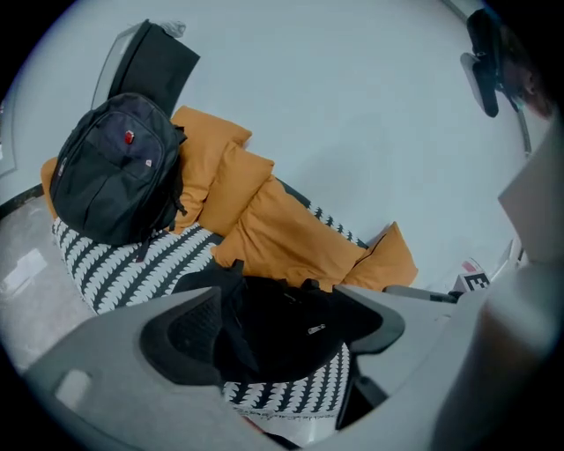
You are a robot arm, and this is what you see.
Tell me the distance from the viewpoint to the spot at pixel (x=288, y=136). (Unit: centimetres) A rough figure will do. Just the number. 56
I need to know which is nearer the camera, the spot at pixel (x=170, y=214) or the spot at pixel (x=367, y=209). spot at pixel (x=170, y=214)
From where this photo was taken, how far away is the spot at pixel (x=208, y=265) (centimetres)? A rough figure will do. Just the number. 43
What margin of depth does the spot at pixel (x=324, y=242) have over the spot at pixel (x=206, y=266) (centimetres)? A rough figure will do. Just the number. 8
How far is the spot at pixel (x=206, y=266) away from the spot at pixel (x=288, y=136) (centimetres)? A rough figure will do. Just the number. 66
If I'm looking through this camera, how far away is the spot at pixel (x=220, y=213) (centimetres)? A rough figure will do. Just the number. 52
